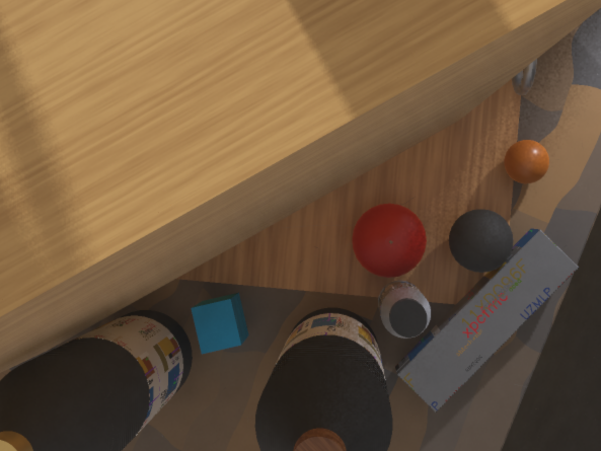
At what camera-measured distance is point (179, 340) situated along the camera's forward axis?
0.711 meters

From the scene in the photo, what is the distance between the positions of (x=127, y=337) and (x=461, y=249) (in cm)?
28.9

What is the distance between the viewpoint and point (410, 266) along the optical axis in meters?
0.678

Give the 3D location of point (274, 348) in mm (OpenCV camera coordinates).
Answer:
(-25, 115, 735)

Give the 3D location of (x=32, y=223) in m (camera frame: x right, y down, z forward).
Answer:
(-0.075, -0.001, 0.222)

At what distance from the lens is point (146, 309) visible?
2.435 feet

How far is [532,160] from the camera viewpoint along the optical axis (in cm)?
67.6

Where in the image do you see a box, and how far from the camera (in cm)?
(484, 318), 68.5 cm

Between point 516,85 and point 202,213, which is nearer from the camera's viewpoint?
point 202,213

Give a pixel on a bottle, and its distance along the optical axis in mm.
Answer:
[403, 309], 622 mm

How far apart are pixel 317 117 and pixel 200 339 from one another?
498 mm

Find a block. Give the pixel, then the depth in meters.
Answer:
(220, 323), 0.686 meters

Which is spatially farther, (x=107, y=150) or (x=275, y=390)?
(x=275, y=390)

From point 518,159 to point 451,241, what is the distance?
3.68 inches

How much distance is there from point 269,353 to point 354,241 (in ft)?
0.458

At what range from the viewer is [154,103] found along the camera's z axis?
21.9cm

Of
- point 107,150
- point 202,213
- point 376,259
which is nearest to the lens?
point 107,150

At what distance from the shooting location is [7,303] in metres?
0.223

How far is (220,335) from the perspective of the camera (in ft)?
2.253

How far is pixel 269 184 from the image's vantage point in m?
0.277
